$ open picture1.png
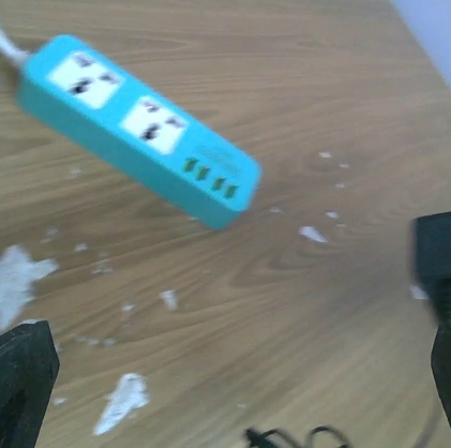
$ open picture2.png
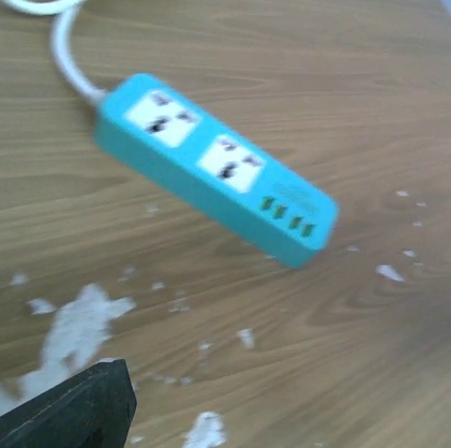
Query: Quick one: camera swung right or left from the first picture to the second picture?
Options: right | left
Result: left
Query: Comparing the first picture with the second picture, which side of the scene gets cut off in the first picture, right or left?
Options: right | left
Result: left
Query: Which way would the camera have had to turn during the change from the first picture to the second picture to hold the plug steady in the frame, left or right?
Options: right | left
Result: right
